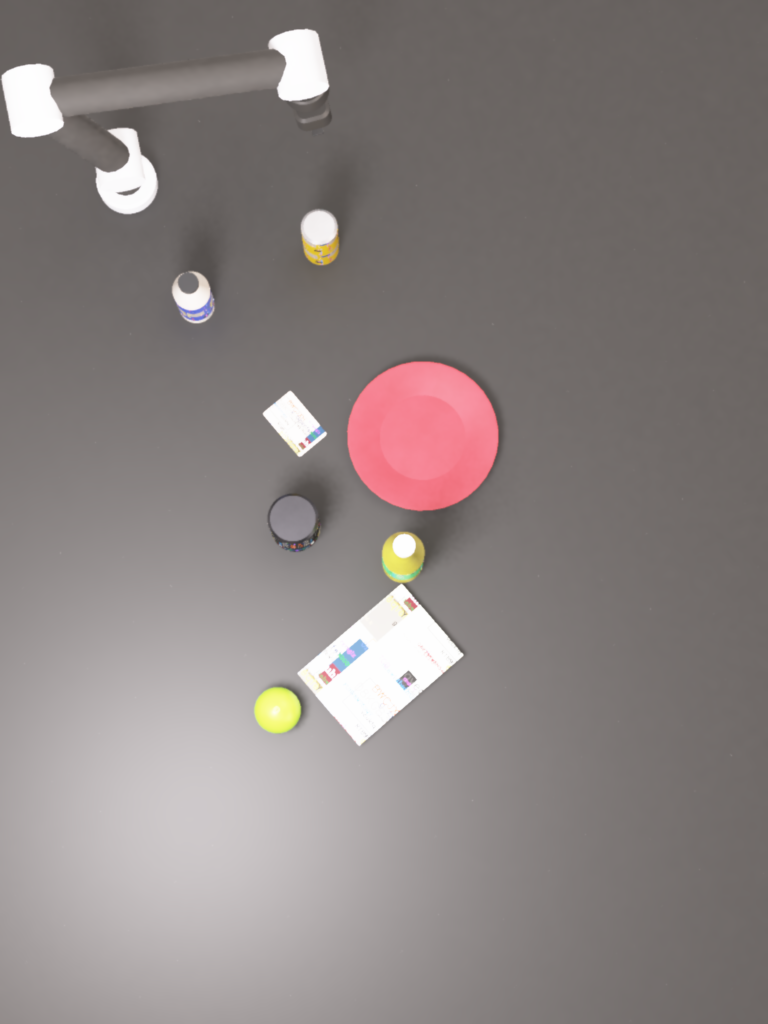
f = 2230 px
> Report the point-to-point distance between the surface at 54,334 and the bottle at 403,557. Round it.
0.7 m.
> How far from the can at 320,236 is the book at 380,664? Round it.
0.6 m.
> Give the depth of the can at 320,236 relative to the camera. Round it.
3.2 m.
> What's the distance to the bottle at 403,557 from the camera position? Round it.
3.1 m.
